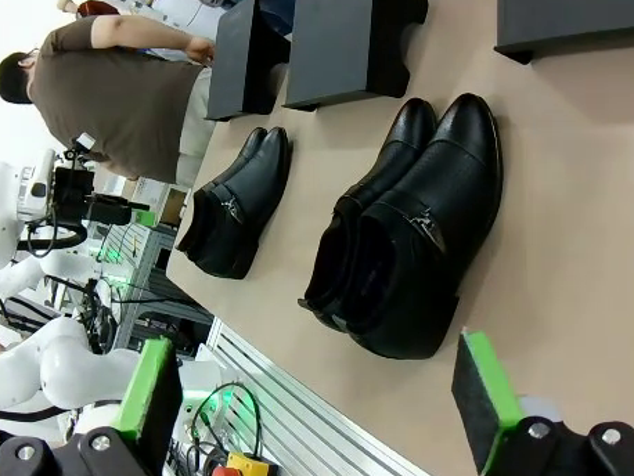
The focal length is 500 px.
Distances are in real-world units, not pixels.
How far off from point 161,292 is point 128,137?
2.936 ft

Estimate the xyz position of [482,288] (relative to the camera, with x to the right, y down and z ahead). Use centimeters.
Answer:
(15.4, 4.8, 44.7)

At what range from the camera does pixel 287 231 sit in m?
0.77

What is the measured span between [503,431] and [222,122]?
3.819 feet

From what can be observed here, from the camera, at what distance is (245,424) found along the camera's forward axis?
0.96 metres

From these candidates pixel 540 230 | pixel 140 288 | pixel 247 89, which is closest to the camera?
pixel 540 230

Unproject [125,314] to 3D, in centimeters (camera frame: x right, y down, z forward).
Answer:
(-84.8, 34.8, 209.2)

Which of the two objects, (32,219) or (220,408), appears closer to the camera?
(32,219)

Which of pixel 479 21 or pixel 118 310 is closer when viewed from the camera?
pixel 479 21

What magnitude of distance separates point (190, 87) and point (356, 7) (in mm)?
1061

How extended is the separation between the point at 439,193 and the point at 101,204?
0.53m

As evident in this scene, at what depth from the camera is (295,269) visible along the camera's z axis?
28.20 inches

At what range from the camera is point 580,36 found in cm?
35.2

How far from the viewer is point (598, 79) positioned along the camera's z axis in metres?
0.39

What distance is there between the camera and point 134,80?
148.9cm

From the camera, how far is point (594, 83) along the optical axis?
39.3cm

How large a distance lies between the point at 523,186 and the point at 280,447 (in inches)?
25.55

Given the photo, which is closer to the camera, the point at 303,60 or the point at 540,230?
the point at 540,230

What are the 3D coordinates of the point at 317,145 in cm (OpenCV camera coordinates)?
(0.2, -14.4, 77.2)

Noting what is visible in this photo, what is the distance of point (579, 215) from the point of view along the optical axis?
38.1 cm

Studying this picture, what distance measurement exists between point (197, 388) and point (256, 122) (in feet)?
1.93

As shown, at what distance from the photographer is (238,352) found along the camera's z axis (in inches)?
42.68

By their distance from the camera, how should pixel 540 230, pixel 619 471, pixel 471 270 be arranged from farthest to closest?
pixel 471 270, pixel 540 230, pixel 619 471
